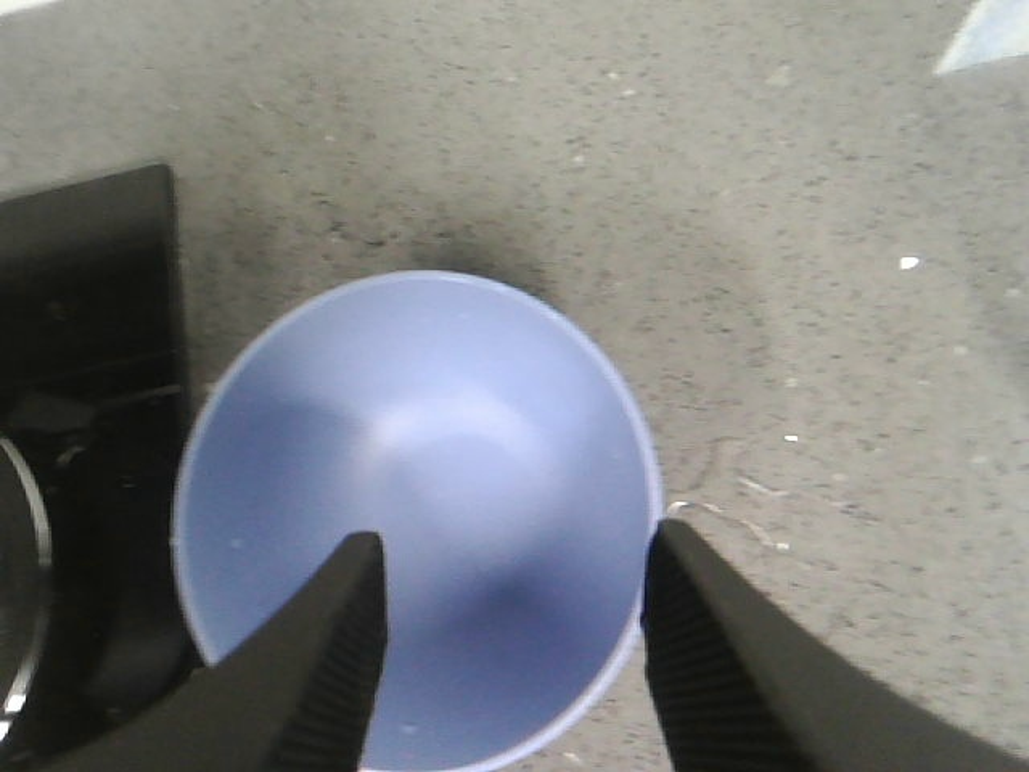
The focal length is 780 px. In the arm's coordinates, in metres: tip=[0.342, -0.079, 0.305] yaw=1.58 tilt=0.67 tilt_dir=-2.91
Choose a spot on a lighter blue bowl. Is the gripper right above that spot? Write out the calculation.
Lighter blue bowl: pixel (415, 512)
Spot straight below the gripper: (600, 593)
Error right in the picture: about -0.071 m
Error up in the picture: about 0.032 m
Picture right, in the arm's axes = (cos(yaw), sin(yaw)) = (cos(1.58), sin(1.58)) = (-0.009, 1.000)
Picture up, in the arm's axes = (-sin(yaw), cos(yaw)) = (-1.000, -0.009)
Move = error right * picture right + error up * picture up = -0.071 * (-0.009, 1.000) + 0.032 * (-1.000, -0.009) = (-0.031, -0.071) m
New position = tip + move = (0.342, -0.079) + (-0.031, -0.071) = (0.311, -0.150) m
Distance to move = sqrt((-0.031)^2 + (-0.071)^2) = 0.077 m
Lined up (within 0.02 m)? 0.077 >= 0.02, so no
